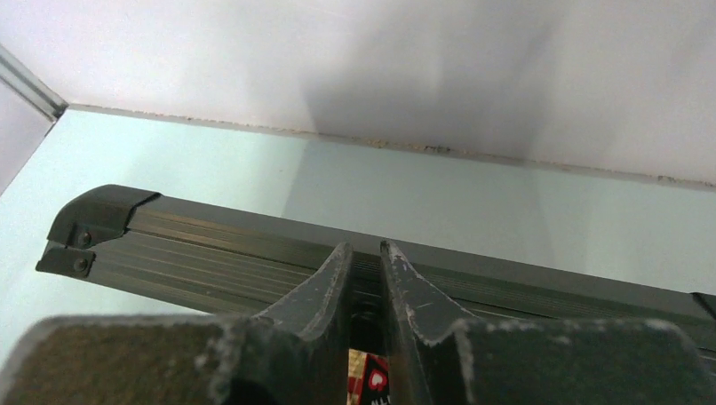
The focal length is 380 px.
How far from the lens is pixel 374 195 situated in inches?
18.82

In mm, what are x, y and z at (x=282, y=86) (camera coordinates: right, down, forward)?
(-91, -140, 467)

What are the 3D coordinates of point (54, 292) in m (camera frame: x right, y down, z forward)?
(-0.360, 0.107, 0.458)

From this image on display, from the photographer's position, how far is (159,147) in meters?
0.561

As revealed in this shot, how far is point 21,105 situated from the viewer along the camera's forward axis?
60.2 cm

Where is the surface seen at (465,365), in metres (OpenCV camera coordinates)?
(0.010, 0.015, 0.034)

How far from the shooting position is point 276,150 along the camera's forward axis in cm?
53.2

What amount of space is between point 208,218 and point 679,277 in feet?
1.506

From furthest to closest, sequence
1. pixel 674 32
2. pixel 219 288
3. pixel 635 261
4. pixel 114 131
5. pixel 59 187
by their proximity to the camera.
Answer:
pixel 114 131, pixel 59 187, pixel 635 261, pixel 674 32, pixel 219 288

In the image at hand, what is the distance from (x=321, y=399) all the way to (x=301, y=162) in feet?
1.537

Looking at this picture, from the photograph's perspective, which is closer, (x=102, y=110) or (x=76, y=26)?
(x=76, y=26)

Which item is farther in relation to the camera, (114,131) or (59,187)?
(114,131)

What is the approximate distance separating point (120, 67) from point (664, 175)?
2.286 feet

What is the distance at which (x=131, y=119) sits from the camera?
0.598m

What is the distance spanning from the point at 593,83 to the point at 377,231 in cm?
26.7

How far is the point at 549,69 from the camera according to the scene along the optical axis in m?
0.353

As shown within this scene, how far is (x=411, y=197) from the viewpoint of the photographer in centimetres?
47.1

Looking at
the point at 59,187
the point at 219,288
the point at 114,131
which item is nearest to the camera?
the point at 219,288

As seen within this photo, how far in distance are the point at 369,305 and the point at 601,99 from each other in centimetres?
35.9

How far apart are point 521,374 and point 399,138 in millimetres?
482

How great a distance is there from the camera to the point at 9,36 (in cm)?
51.1

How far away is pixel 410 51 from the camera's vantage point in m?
0.374

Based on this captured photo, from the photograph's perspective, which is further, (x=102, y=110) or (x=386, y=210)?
(x=102, y=110)
